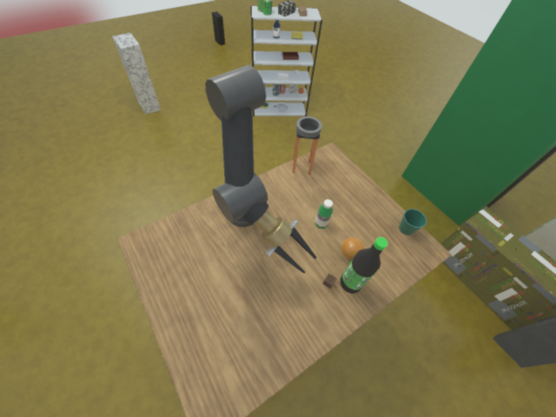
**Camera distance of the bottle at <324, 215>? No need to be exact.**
~1020 mm.

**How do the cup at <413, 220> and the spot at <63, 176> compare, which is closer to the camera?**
The cup at <413, 220>.

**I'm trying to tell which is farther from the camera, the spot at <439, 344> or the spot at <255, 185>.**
The spot at <439, 344>.

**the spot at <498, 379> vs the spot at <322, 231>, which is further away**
The spot at <498, 379>.

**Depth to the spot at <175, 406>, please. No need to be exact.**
~1482 mm.

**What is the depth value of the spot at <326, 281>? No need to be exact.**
~942 mm.

